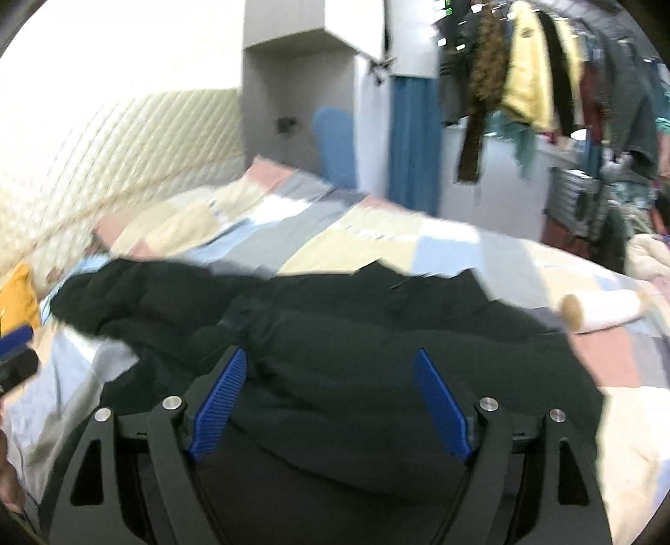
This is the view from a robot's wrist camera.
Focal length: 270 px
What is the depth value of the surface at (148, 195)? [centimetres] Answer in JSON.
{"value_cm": 75.7}
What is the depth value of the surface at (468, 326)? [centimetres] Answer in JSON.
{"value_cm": 32.3}
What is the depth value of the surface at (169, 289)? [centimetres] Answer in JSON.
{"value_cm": 32.4}
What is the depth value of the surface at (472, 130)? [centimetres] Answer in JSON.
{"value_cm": 106.7}
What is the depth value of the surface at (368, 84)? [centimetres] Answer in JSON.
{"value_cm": 125.3}
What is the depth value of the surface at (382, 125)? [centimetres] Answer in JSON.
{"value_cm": 163.7}
